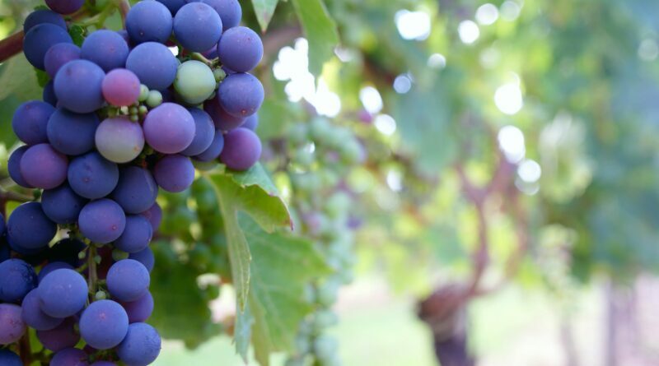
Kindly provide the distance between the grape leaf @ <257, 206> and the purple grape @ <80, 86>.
~82 mm

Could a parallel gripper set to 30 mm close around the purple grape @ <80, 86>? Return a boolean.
True

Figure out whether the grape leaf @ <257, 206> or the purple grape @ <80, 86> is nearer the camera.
The purple grape

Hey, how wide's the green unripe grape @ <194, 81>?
~11 mm

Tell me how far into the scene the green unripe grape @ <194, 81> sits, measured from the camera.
~268 mm

